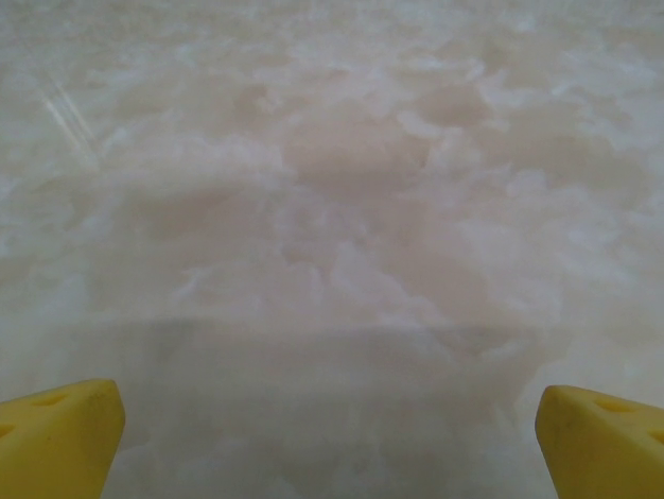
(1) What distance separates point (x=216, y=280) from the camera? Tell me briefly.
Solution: Relative to the camera, point (x=216, y=280) sits at a depth of 165 mm.
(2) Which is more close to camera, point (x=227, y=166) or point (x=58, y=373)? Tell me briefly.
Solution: Between point (x=227, y=166) and point (x=58, y=373), the one more in the foreground is point (x=58, y=373).
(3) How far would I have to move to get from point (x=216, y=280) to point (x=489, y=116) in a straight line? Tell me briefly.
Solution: Point (x=216, y=280) and point (x=489, y=116) sit about 160 mm from each other.
